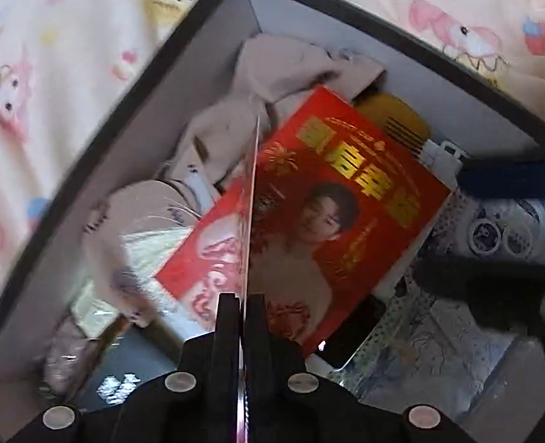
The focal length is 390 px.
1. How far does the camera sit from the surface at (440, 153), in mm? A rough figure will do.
194 millimeters
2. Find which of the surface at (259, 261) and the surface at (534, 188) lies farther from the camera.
the surface at (259, 261)
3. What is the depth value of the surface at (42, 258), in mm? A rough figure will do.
180 millimeters
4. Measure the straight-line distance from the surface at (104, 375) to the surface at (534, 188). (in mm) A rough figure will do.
234 millimeters
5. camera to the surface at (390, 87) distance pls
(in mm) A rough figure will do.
193 millimeters
